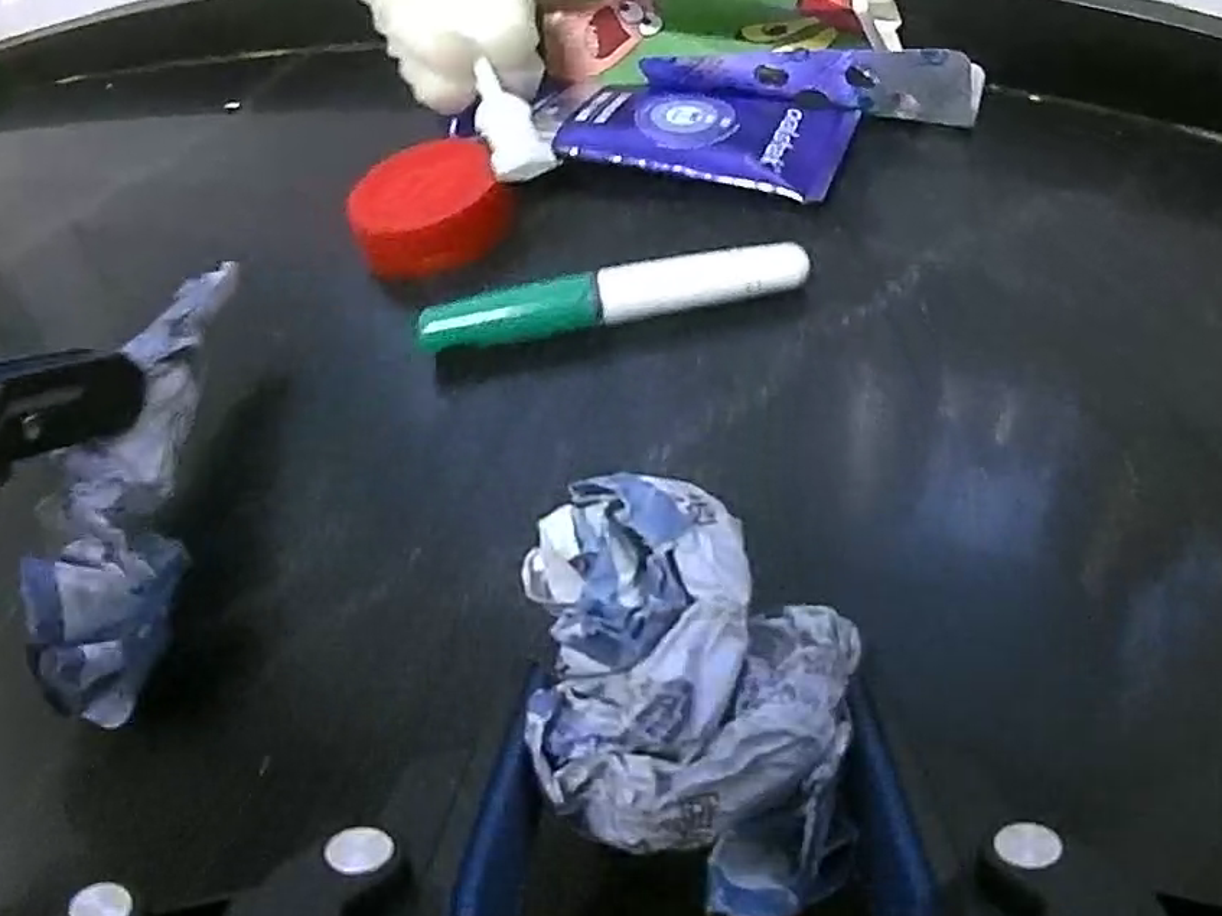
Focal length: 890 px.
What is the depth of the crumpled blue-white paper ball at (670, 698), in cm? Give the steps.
Physical span: about 3.9 cm
Endpoints: (527, 698), (852, 700)
Span in the image = sqrt((852 - 527)^2 + (700 - 698)^2) = 325 px
Depth = focal length * physical span / span in the image = 890 * 3.9 / 325 = 10.7 cm
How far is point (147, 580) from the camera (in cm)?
15.1
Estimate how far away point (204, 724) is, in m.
0.161
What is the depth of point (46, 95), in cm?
44.8
